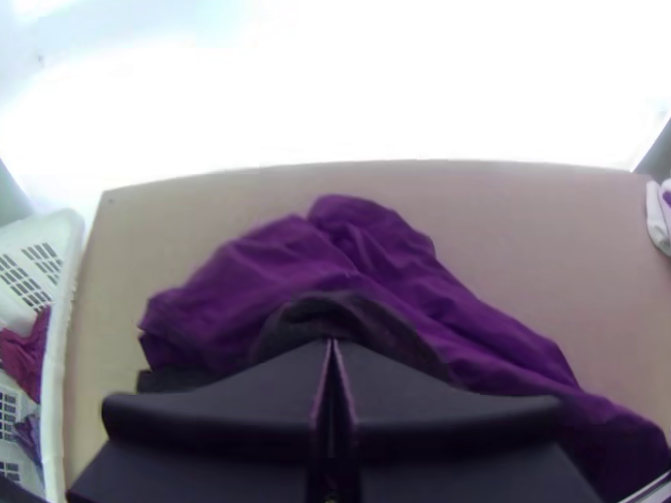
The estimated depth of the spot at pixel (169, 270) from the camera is three hundred fifty-seven millimetres.
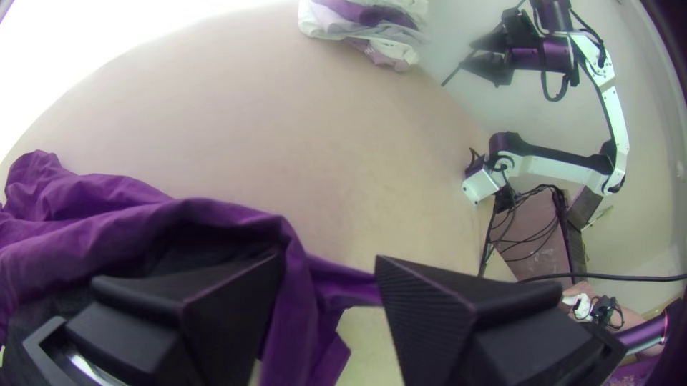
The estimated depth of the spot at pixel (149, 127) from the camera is two hundred sixty millimetres.
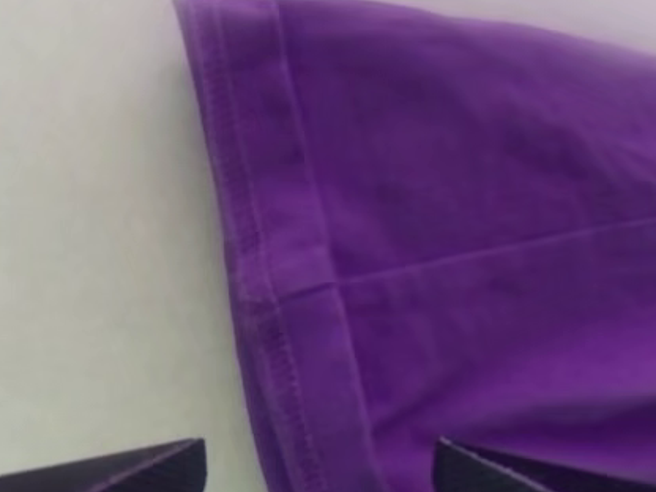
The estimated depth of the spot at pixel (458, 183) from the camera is one hundred thirty-one millimetres.
